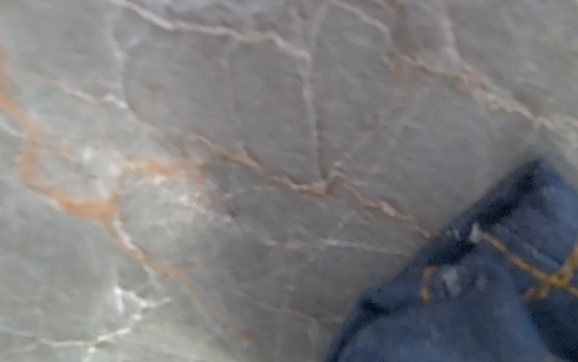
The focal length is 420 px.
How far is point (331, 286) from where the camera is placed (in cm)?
8.3

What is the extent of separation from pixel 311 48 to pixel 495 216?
0.140 ft

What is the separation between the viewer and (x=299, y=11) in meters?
0.06

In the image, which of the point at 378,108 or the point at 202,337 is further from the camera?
the point at 202,337

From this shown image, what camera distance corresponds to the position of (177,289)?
86 mm

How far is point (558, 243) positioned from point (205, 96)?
2.64 inches

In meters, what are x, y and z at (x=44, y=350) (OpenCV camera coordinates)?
(-0.049, 0.033, 0.096)

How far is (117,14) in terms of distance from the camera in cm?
6.6

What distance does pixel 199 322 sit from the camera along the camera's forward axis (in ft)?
0.29

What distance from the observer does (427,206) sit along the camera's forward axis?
0.07 metres

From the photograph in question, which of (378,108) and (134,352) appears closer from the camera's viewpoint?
(378,108)

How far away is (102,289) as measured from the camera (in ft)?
0.29

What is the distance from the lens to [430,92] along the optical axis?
65mm

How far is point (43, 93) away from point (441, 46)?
62mm

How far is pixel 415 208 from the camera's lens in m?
0.07

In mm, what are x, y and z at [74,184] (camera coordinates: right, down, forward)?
(-36, 1, 78)

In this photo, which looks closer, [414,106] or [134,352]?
[414,106]

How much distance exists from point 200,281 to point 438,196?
0.05 m

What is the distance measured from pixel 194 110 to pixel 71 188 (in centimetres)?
2.6

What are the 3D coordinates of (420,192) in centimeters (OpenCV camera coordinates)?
(2.4, 0.2, 7.3)
